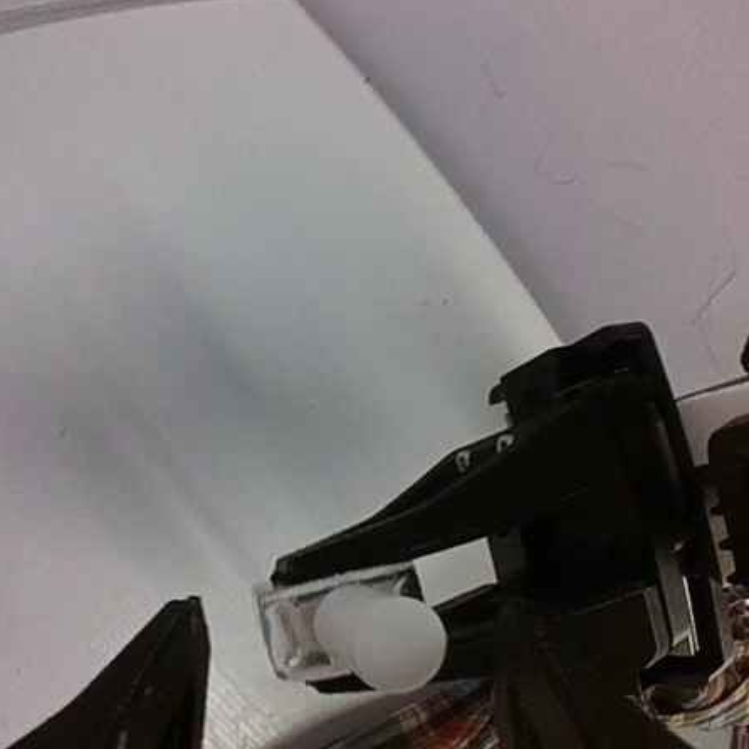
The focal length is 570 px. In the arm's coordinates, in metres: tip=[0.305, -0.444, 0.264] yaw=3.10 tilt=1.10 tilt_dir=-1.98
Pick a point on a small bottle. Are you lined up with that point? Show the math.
Small bottle: at (289, 632)
Spot straight below the gripper: (329, 625)
Gap right in the image ≈ -0.002 m
Gap up in the image ≈ -0.001 m
Image right, in the arm's axes = (cos(yaw), sin(yaw)) = (cos(3.10), sin(3.10)) = (-0.999, 0.042)
Image up, in the arm's axes = (-sin(yaw), cos(yaw)) = (-0.042, -0.999)
Move = gap right × image right + gap up × image up = -0.002 × (-0.999, 0.042) + (-0.001) × (-0.042, -0.999) = (0.002, 0.001) m
Goal = tip + move = (0.305, -0.444) + (0.002, 0.001) = (0.307, -0.443) m
Distance to move = √(0.002² + 0.001²) = 0.002 m
Lined up (within 0.02 m)? 0.002 < 0.02, so yes
